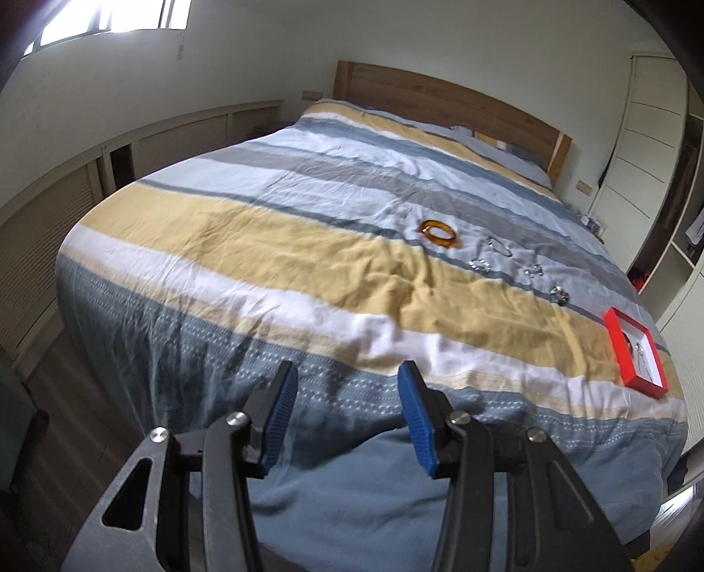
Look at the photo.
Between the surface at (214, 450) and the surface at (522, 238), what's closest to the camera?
the surface at (214, 450)

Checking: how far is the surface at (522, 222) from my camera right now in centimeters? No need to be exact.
about 70 centimetres

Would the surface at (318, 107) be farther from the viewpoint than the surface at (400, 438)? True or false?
true

